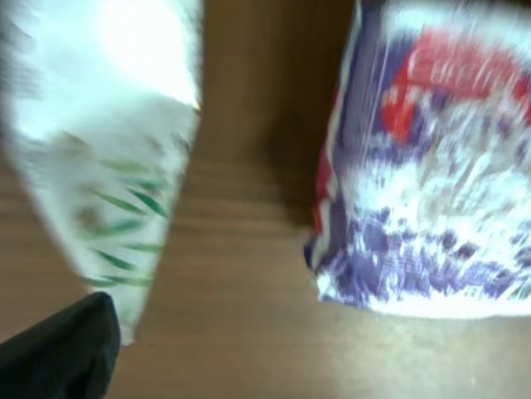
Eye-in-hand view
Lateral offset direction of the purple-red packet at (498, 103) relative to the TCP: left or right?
right
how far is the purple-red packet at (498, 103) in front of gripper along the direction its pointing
7.1 centimeters
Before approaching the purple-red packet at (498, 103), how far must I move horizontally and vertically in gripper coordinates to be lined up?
5.8 centimeters right / 2.5 centimeters up
